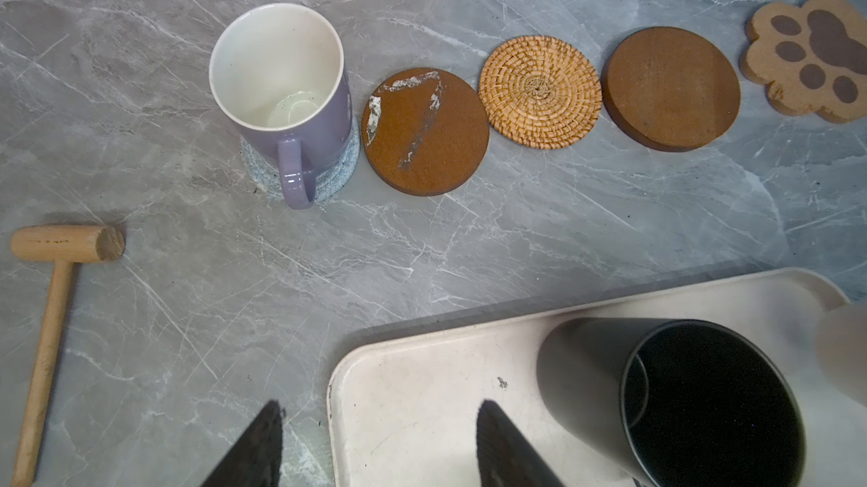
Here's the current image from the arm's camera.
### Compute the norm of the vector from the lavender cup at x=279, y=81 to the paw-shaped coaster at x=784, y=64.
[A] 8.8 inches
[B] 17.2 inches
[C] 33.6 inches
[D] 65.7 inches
[B] 17.2 inches

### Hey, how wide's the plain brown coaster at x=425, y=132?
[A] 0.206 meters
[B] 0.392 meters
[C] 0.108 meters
[C] 0.108 meters

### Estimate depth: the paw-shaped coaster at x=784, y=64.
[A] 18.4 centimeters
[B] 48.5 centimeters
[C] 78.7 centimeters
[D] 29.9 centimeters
[D] 29.9 centimeters

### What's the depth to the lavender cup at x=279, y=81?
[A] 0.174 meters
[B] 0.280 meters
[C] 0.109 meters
[B] 0.280 meters

